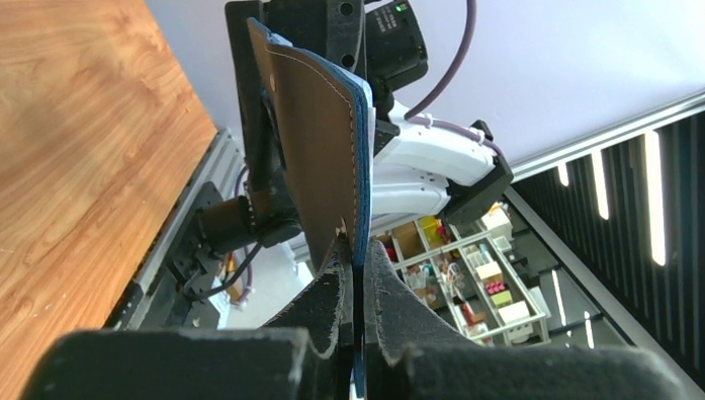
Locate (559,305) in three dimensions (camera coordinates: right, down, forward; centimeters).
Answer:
(218.3, 110.7, 453.1)

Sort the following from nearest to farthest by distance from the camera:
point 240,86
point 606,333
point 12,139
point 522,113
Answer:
point 240,86 < point 12,139 < point 522,113 < point 606,333

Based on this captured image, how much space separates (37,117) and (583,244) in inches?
198.20

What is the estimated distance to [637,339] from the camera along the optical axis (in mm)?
4020

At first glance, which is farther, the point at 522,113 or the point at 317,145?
the point at 522,113

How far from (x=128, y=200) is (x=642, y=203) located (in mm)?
3997

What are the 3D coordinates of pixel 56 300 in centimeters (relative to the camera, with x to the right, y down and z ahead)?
(-20.7, 7.0, 30.9)

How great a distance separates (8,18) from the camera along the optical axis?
0.364 m

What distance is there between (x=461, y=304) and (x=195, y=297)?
4622mm

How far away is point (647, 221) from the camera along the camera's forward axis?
138.39 inches

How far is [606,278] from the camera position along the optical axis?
14.557ft

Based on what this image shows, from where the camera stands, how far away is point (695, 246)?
10.193ft

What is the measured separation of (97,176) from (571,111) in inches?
31.65

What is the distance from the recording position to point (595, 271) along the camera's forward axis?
14.931 ft

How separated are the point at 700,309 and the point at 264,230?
4.065 metres

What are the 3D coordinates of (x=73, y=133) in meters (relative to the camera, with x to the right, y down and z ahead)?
(-0.247, -0.059, 0.390)

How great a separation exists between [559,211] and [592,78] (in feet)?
14.211

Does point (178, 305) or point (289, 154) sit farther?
point (178, 305)

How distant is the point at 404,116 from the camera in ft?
1.556

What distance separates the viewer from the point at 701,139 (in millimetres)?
2681

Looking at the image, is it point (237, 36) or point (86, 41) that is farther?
point (86, 41)

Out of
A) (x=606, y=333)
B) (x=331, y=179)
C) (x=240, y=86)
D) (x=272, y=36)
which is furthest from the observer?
(x=606, y=333)

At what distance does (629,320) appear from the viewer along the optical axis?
13.540 feet
